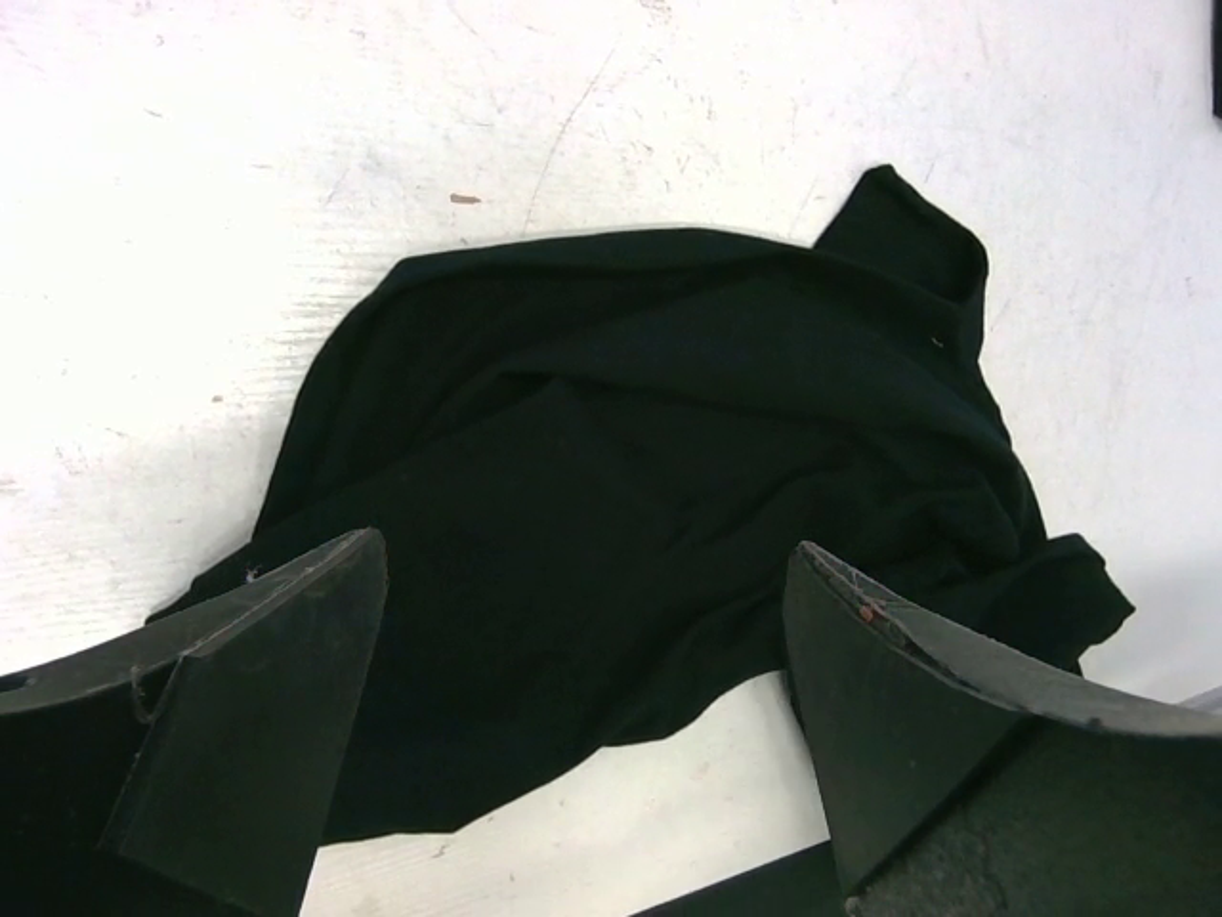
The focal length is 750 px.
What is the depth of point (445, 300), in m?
0.300
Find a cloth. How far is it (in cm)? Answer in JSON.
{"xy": [592, 434], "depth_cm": 30.9}
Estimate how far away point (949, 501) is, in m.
0.379
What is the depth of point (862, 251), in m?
0.391
